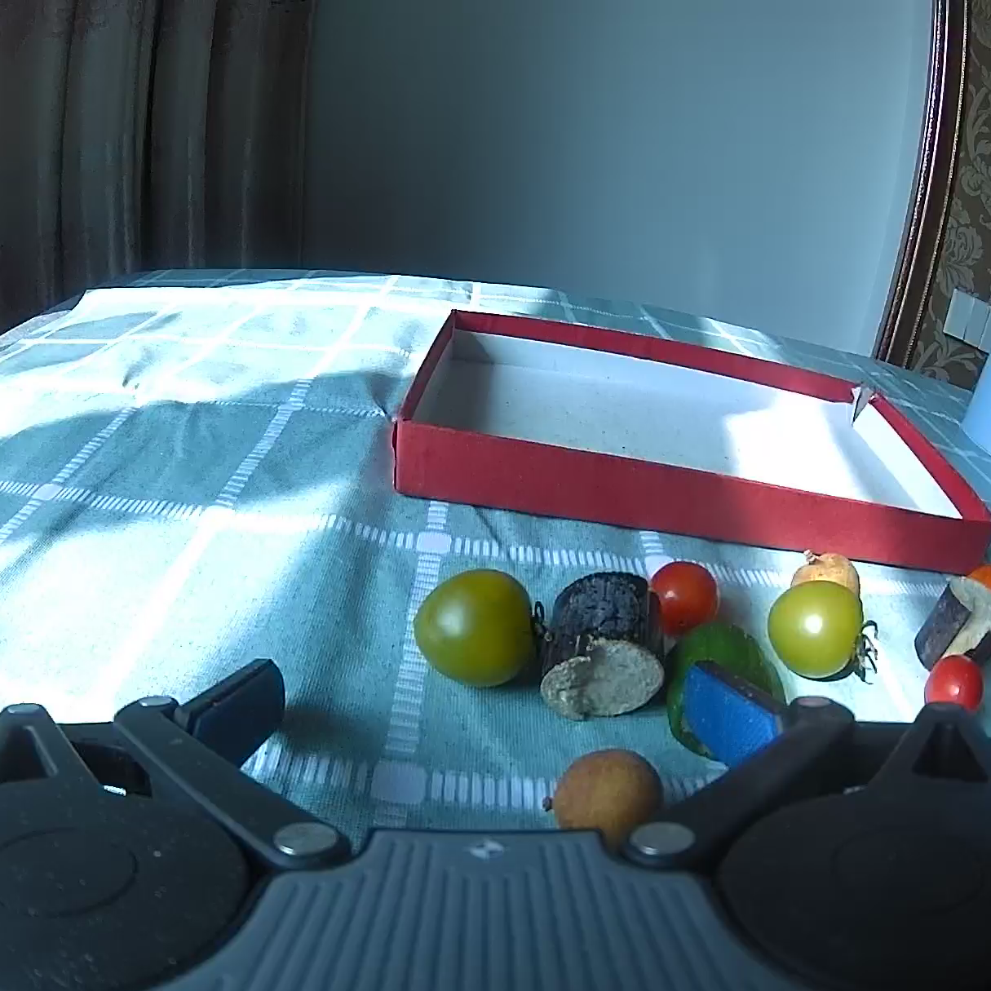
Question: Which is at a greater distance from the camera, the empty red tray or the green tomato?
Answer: the empty red tray

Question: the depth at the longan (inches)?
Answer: about 4.9 inches

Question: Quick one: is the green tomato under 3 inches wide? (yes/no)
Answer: yes

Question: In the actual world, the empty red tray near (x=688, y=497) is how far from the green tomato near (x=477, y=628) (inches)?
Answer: about 4.8 inches

